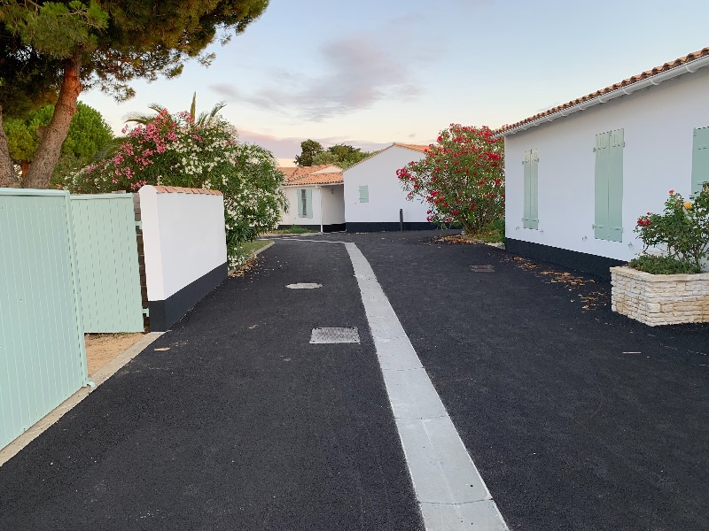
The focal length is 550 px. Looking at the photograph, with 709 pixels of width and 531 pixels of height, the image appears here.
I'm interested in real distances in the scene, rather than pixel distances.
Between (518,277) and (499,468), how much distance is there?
8210 millimetres

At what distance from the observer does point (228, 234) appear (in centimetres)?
1324

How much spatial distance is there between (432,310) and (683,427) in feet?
15.1

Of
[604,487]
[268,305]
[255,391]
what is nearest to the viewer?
[604,487]

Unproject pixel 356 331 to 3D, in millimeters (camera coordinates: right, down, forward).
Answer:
(29, 872, 7230)

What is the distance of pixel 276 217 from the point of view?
15.4 m

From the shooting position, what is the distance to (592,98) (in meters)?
9.89

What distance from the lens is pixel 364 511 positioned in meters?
3.01

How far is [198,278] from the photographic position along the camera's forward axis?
9609 millimetres

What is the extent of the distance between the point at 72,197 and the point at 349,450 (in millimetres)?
5180

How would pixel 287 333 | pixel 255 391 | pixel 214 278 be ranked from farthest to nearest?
pixel 214 278 > pixel 287 333 > pixel 255 391

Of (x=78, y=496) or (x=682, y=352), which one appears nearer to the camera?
(x=78, y=496)

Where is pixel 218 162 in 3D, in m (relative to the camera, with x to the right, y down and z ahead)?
(-3.10, -2.35, 12.48)

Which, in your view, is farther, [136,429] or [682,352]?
[682,352]

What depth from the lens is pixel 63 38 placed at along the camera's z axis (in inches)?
332

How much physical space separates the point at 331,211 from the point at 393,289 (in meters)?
24.9

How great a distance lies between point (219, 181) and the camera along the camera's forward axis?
12586 mm

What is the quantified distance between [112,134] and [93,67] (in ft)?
64.1

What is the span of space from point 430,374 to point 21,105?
11207mm

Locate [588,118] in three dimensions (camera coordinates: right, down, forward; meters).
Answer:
(4.78, -3.02, 11.20)

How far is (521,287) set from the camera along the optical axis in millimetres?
10094

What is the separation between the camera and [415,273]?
12461 millimetres

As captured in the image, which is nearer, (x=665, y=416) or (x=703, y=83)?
(x=665, y=416)
